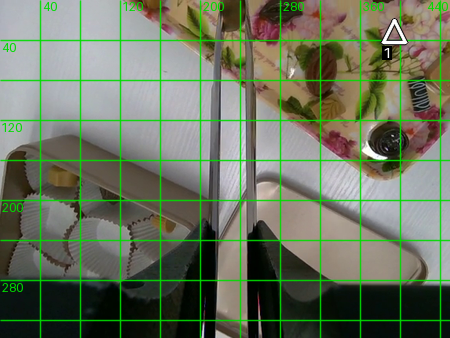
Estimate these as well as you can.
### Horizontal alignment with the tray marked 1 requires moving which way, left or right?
Right.

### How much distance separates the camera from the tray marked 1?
About 0.225 m.

